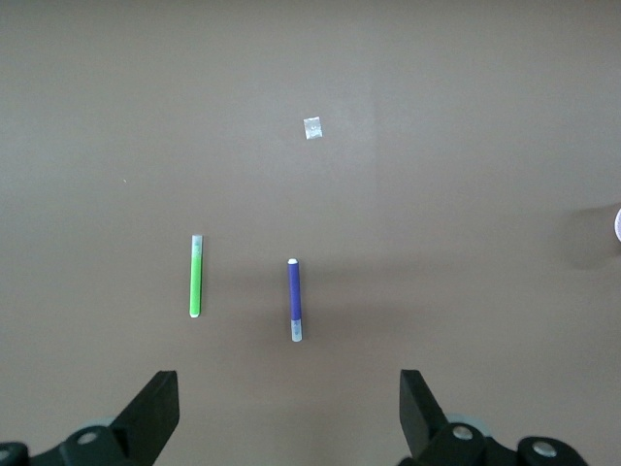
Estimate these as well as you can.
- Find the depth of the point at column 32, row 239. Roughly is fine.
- About 60 centimeters from the camera.
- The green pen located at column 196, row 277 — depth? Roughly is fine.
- Roughly 59 centimeters from the viewpoint.
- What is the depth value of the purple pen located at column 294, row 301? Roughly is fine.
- Maybe 59 centimeters.
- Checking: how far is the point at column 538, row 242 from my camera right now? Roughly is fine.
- It's 57 centimeters away.
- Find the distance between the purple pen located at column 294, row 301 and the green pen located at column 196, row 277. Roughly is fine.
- It's about 16 centimeters.
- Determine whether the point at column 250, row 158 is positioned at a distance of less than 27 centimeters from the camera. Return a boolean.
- False
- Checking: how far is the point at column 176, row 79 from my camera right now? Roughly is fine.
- 56 centimeters or so.
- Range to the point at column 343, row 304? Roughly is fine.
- I'd estimate 59 centimeters.
